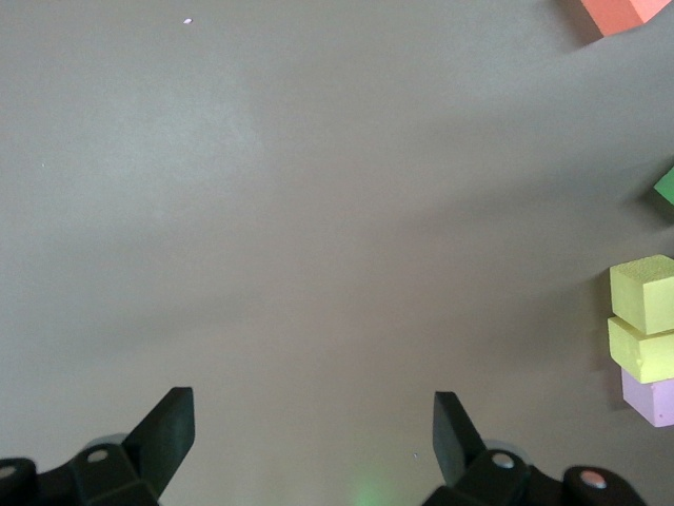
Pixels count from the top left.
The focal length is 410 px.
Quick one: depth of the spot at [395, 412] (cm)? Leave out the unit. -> 56.0
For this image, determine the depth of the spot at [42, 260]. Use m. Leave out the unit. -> 0.500
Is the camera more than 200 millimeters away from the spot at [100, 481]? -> Nope.
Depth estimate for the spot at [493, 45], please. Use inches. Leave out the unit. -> 16.5
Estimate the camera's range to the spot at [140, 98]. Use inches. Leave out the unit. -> 17.3
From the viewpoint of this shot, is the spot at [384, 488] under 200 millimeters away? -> Nope.
